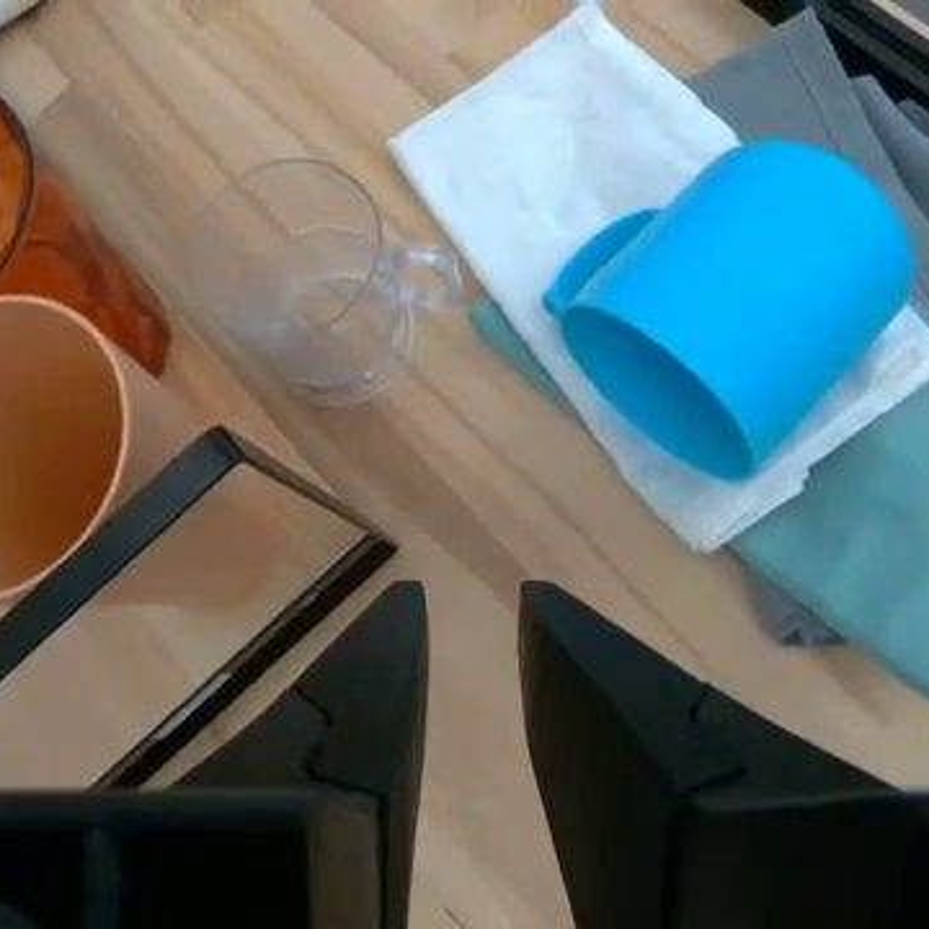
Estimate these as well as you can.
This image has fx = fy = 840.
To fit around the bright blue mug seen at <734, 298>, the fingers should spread 11 cm.
